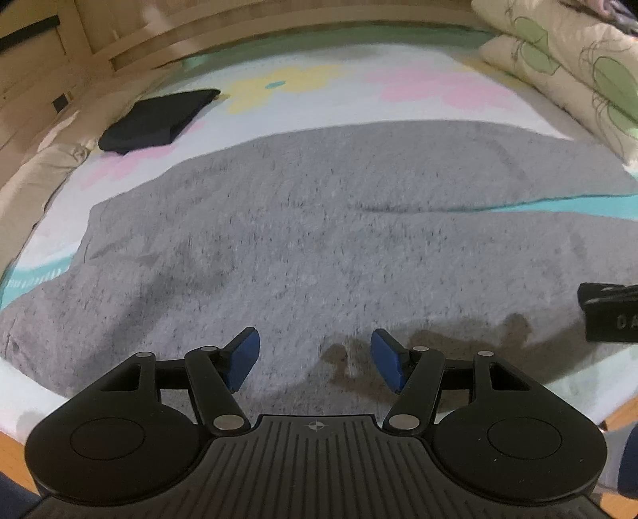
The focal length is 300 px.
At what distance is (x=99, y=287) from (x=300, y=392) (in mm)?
205

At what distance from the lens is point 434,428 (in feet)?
0.20

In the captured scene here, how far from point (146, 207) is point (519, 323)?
1.342 ft

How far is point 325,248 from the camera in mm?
240

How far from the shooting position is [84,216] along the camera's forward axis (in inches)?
15.65

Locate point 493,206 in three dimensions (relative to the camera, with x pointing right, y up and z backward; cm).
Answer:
(17.0, 6.6, -26.2)

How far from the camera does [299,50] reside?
664 mm

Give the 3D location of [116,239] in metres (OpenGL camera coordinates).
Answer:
(-0.254, 0.040, -0.302)

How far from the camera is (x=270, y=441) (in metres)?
0.06

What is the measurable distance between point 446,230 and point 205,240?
0.21 metres

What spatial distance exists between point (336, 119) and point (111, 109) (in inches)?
31.78

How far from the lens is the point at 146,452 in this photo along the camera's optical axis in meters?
0.05

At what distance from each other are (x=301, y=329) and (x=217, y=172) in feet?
0.77

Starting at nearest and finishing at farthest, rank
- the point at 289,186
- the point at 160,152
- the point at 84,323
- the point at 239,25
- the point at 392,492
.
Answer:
the point at 392,492 < the point at 84,323 < the point at 289,186 < the point at 160,152 < the point at 239,25

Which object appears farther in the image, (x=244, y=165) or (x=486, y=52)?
(x=486, y=52)

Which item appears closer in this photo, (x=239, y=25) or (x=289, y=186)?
(x=289, y=186)

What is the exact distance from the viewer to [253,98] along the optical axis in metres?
0.52

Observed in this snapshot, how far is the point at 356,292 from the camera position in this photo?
21.8 cm

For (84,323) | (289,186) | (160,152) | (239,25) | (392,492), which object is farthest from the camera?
(239,25)

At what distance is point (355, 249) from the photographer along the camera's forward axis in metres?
0.24

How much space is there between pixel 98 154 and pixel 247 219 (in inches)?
24.95

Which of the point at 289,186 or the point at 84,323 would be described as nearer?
the point at 84,323

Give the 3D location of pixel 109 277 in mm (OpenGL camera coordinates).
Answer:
(-195, -5, -223)
